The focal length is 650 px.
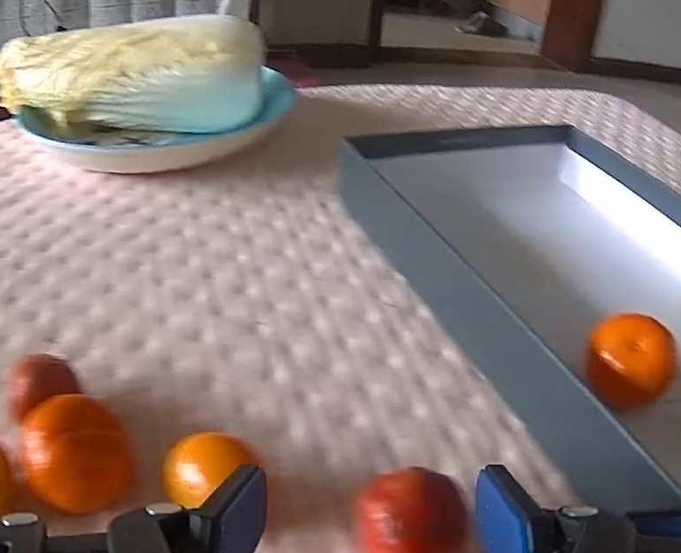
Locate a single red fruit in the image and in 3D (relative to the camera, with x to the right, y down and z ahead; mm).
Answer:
(412, 521), at (20, 70, 177)

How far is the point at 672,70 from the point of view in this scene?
8.981 feet

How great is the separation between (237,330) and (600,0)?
2681 mm

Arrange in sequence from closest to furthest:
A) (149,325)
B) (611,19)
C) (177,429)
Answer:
(177,429), (149,325), (611,19)

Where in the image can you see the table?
(200, 267)

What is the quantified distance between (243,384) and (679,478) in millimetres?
180

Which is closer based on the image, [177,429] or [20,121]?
[177,429]

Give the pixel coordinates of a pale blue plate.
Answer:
(165, 145)

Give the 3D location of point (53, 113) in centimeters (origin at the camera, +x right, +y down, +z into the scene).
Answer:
(-20.2, -11.7, 42.2)

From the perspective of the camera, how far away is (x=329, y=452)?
233 mm

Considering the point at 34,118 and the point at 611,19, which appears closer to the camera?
the point at 34,118

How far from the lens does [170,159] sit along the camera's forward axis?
1.283ft

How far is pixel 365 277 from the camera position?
0.329 m

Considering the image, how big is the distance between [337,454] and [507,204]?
227 millimetres

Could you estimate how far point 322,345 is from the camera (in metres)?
0.282

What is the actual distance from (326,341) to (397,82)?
2067 millimetres

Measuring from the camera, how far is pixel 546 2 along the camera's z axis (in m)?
2.818

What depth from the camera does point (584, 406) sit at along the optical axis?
0.679 feet

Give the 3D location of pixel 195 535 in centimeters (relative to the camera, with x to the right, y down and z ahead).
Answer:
(-2.6, 4.4, 10.5)

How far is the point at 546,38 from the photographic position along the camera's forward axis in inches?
106.19
